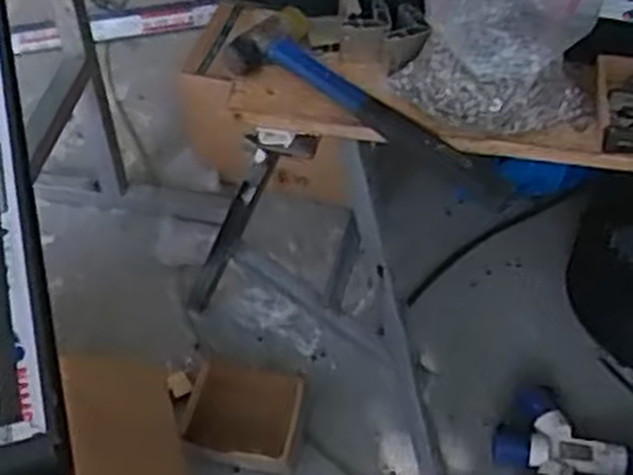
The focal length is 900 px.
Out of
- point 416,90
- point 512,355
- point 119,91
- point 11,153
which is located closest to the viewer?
point 11,153

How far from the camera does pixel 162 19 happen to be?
6.865 feet

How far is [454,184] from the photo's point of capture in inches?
62.31

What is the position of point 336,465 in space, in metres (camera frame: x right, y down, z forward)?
(0.030, 0.337, 1.345)

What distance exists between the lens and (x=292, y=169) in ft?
5.234

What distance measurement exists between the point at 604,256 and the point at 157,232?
0.766m

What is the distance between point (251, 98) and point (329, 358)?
690 millimetres

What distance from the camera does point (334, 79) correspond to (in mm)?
815

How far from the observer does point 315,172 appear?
1.575 metres

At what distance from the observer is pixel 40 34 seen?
2.095 m

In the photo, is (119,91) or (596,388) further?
(119,91)

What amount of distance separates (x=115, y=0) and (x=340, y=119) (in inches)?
65.87

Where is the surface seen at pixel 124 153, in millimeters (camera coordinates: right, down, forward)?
(-375, -163, 1732)

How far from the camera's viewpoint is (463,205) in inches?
62.34

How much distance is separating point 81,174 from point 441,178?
68.3 centimetres

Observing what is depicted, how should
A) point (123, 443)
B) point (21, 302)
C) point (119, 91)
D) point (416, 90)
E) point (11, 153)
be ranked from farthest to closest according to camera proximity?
point (119, 91), point (123, 443), point (416, 90), point (11, 153), point (21, 302)

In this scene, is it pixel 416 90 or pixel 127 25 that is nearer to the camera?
pixel 416 90

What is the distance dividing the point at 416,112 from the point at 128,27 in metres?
1.464

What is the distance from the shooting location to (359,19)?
82.4 centimetres

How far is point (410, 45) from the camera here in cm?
80.2

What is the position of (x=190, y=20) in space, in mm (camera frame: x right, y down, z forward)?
(-295, -508, 2073)

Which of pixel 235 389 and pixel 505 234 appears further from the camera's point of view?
pixel 505 234

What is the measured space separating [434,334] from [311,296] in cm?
31.8
